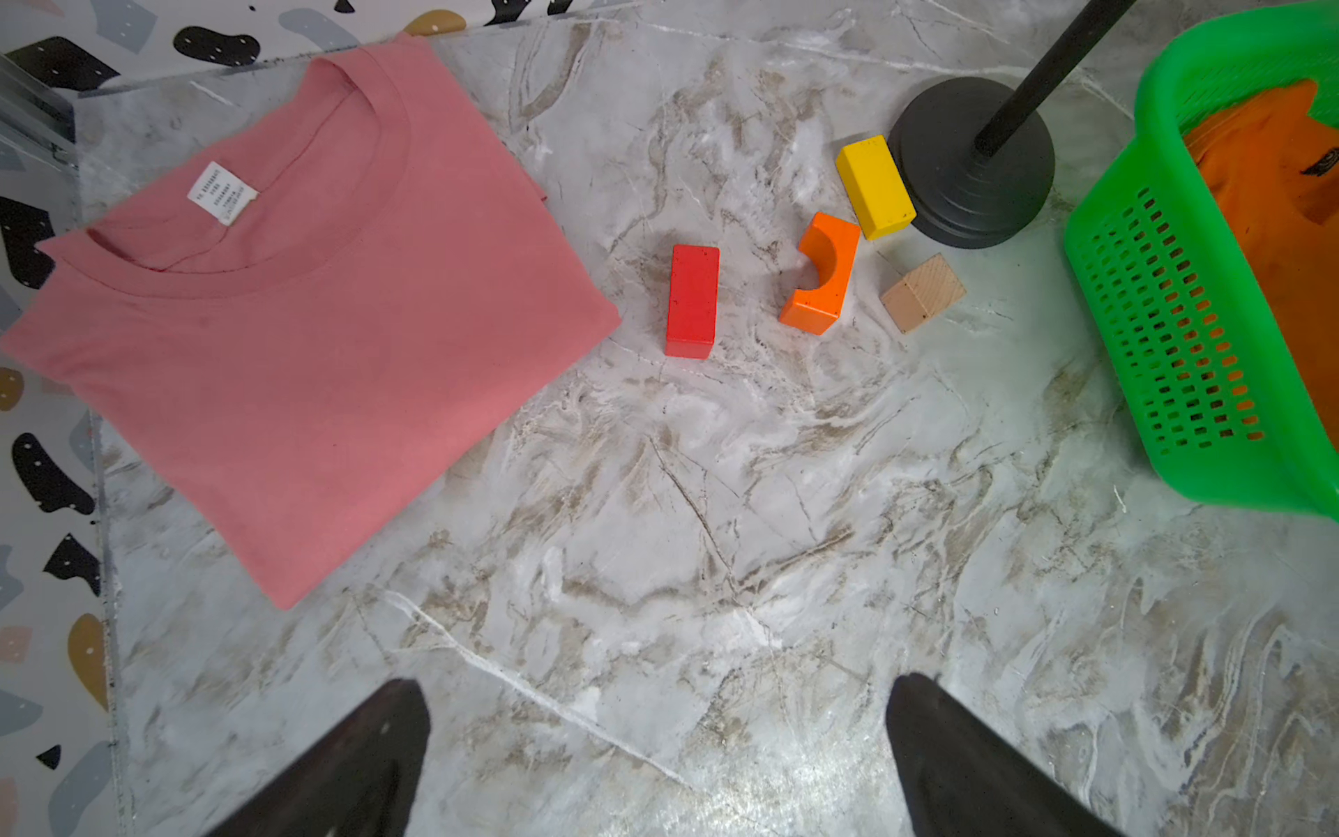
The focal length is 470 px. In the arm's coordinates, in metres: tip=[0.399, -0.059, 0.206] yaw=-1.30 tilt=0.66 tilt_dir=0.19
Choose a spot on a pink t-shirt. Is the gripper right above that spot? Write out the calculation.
Pink t-shirt: at (304, 350)
Going straight down, the gripper lands at: (644, 582)
Gap right in the picture ≈ -0.212 m
Gap up in the picture ≈ 0.134 m
Picture right, in the arm's axes = (cos(yaw), sin(yaw)) = (cos(-1.30), sin(-1.30)) = (0.267, -0.964)
Picture up, in the arm's axes = (-sin(yaw), cos(yaw)) = (0.964, 0.267)
Move = gap right × picture right + gap up × picture up = -0.212 × (0.267, -0.964) + 0.134 × (0.964, 0.267) = (0.073, 0.240) m
Goal = tip + move = (0.399, -0.059) + (0.073, 0.240) = (0.472, 0.181) m
Length of the move = √(0.073² + 0.240²) = 0.251 m
Lined up (within 0.02 m)? 0.251 ≥ 0.02, so no
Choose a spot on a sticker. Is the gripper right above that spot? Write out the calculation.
Sticker: at (220, 193)
Going straight down, the gripper lands at: (644, 582)
Gap right in the picture ≈ -0.269 m
Gap up in the picture ≈ 0.227 m
Picture right, in the arm's axes = (cos(yaw), sin(yaw)) = (cos(-1.30), sin(-1.30)) = (0.267, -0.964)
Picture up, in the arm's axes = (-sin(yaw), cos(yaw)) = (0.964, 0.267)
Move = gap right × picture right + gap up × picture up = -0.269 × (0.267, -0.964) + 0.227 × (0.964, 0.267) = (0.147, 0.320) m
Goal = tip + move = (0.399, -0.059) + (0.147, 0.320) = (0.546, 0.261) m
Length of the move = √(0.147² + 0.320²) = 0.352 m
Lined up (within 0.02 m)? 0.352 ≥ 0.02, so no
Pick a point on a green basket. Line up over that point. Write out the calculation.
Green basket: at (1197, 321)
Going straight down, the gripper lands at: (644, 582)
Gap right in the picture ≈ 0.292 m
Gap up in the picture ≈ 0.132 m
Picture right, in the arm's axes = (cos(yaw), sin(yaw)) = (cos(-1.30), sin(-1.30)) = (0.267, -0.964)
Picture up, in the arm's axes = (-sin(yaw), cos(yaw)) = (0.964, 0.267)
Move = gap right × picture right + gap up × picture up = 0.292 × (0.267, -0.964) + 0.132 × (0.964, 0.267) = (0.205, -0.246) m
Goal = tip + move = (0.399, -0.059) + (0.205, -0.246) = (0.604, -0.305) m
Length of the move = √(0.205² + (-0.246)²) = 0.320 m
Lined up before moving (within 0.02 m)? 0.320 ≥ 0.02, so no
